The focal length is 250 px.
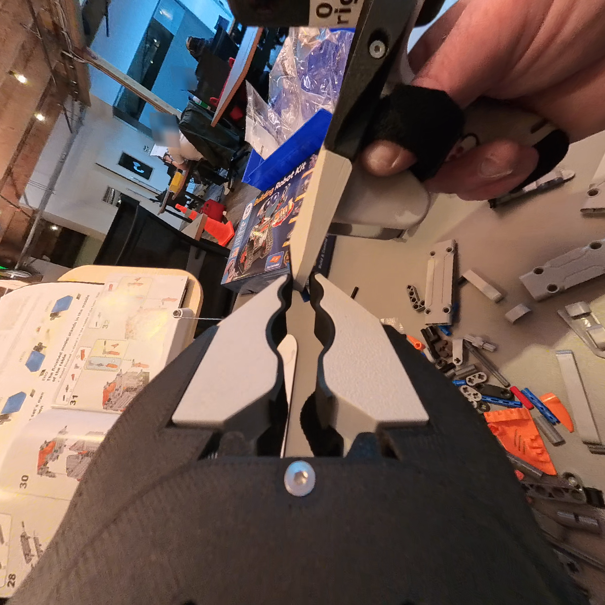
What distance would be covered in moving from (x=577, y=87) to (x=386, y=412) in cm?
15.6

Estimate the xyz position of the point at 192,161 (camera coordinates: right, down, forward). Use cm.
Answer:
(-161.8, -206.8, 373.0)

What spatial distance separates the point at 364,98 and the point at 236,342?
0.350 feet

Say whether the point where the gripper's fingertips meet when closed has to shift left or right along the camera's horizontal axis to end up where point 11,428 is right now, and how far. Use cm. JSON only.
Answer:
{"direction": "left", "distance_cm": 34.6}

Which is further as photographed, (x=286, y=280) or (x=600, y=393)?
(x=600, y=393)

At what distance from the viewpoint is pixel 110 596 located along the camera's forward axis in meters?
0.04

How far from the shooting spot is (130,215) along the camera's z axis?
111.2 centimetres

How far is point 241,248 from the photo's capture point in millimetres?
571

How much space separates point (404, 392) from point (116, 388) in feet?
1.15

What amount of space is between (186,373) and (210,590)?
4.8 cm

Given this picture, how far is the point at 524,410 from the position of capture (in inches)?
6.89

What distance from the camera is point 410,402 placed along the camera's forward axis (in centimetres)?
6.8

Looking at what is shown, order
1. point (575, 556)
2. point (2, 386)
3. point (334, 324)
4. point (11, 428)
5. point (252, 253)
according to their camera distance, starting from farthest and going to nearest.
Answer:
point (252, 253), point (2, 386), point (11, 428), point (575, 556), point (334, 324)

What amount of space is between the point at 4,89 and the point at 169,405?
6964 mm

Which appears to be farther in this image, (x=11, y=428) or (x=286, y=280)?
(x=11, y=428)

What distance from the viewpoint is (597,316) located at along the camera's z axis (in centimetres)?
16.7

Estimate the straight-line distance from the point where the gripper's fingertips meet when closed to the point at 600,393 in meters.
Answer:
0.20

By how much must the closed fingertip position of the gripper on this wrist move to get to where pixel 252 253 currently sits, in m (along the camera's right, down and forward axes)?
(-0.100, -0.083, 0.357)

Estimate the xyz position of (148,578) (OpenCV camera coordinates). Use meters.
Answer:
(-0.023, 0.041, 0.038)

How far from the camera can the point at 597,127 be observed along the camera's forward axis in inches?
4.51

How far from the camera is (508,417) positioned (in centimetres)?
17.5

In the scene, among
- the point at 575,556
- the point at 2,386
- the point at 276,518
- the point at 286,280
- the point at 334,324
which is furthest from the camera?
the point at 2,386

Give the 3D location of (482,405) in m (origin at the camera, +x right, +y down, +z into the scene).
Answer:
(0.142, 0.081, 0.200)

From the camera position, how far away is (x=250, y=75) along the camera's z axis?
189.6 centimetres

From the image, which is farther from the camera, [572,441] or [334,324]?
[572,441]

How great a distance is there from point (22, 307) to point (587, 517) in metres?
0.64

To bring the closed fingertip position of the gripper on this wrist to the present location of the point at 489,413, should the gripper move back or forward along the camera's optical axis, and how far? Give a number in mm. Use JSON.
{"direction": "forward", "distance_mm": 34}
